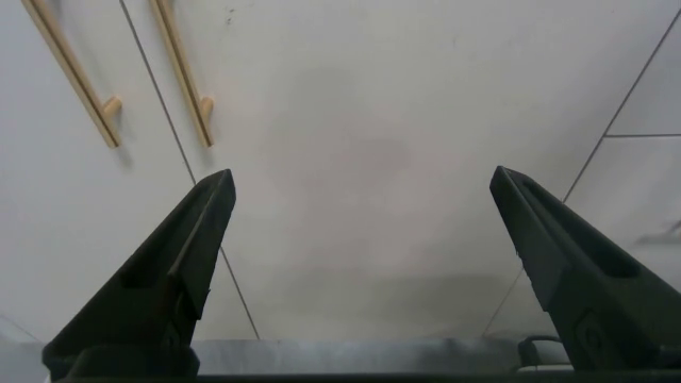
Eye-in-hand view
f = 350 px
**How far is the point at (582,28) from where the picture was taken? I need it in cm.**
~22.0 cm.

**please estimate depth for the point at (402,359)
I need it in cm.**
~67.2 cm.

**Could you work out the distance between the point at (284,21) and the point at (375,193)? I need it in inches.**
~6.6 in.

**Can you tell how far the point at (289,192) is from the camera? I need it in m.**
~0.321 m.

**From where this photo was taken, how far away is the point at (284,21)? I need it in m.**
~0.215 m.

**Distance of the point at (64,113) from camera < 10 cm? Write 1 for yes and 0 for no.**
0

